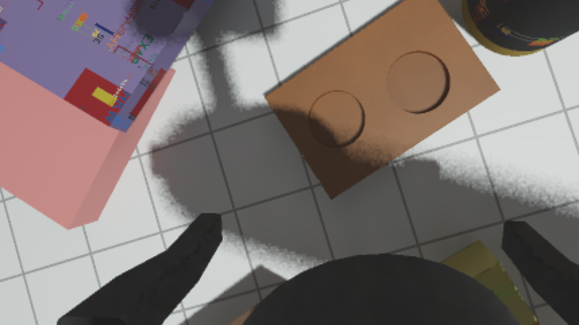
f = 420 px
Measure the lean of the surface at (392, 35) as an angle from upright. 90 deg.
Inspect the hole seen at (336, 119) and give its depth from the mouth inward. 0.006 meters.
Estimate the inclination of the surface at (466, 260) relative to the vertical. 0 deg.
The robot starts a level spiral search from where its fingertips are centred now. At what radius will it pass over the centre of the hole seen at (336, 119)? 0.048 meters.
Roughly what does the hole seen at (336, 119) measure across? 0.031 meters.
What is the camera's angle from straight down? 13 deg.
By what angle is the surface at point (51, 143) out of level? 0 deg.
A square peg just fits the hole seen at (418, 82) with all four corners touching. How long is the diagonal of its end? 0.034 meters.
